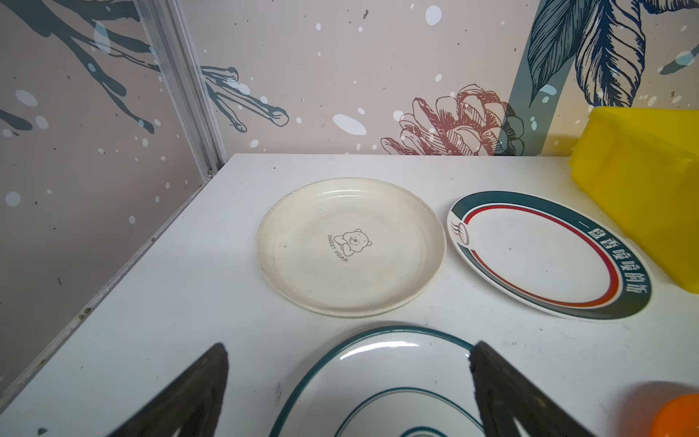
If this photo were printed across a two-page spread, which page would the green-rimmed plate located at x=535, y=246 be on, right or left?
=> right
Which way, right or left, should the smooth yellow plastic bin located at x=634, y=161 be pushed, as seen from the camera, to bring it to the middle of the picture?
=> left
